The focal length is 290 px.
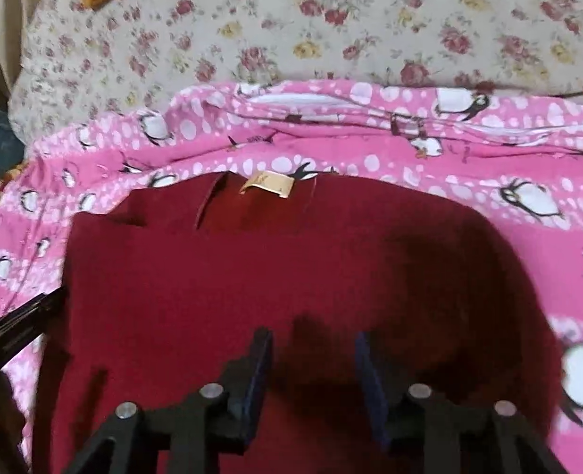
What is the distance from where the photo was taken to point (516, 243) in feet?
0.48

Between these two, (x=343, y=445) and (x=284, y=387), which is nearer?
(x=343, y=445)

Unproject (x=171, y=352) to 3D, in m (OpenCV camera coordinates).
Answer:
(-0.075, 0.069, 0.158)

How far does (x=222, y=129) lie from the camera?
28.6cm

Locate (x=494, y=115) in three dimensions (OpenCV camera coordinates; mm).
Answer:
(168, -108, 185)

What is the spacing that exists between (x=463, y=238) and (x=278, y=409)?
0.13 meters

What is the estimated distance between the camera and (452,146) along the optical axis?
214mm

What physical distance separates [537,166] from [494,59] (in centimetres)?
10.4

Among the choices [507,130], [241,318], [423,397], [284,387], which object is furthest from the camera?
[507,130]

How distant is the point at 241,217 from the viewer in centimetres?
22.8

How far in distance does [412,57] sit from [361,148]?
100 mm

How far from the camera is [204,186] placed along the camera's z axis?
26.8 cm

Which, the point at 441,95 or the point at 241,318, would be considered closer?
the point at 241,318

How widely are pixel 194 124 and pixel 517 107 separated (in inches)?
12.45

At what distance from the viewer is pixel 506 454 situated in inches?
1.60

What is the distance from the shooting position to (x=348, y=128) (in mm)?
247

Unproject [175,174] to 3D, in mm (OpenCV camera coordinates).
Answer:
(-137, -75, 319)

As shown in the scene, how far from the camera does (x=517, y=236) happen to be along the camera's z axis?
15.0 cm

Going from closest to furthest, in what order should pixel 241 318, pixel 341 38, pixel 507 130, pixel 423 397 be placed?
pixel 423 397 < pixel 241 318 < pixel 507 130 < pixel 341 38

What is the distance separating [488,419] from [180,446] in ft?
0.28

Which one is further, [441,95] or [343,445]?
[441,95]

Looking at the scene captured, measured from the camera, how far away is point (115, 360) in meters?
0.16

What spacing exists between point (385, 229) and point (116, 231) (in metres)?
0.22
